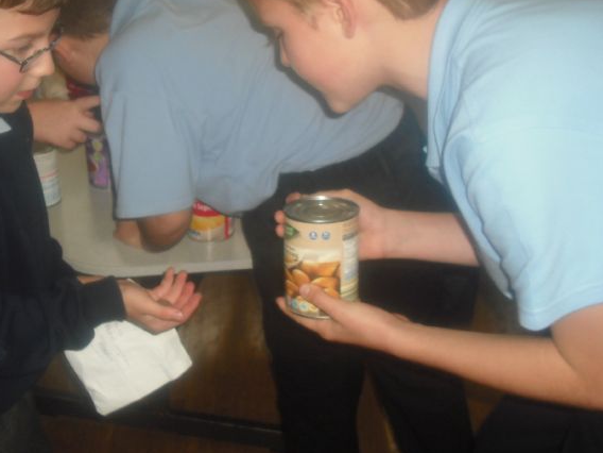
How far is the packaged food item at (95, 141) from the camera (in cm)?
158.9
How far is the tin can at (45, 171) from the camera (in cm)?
148.9
